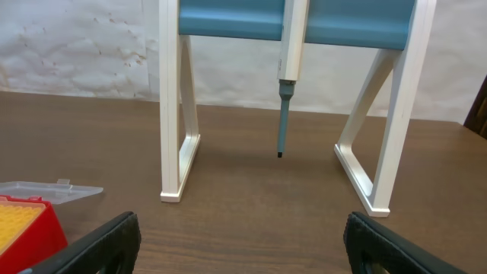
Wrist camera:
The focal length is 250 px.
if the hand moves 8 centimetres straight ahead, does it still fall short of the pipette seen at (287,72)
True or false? true
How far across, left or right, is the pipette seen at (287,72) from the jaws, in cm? 4.6 centimetres right
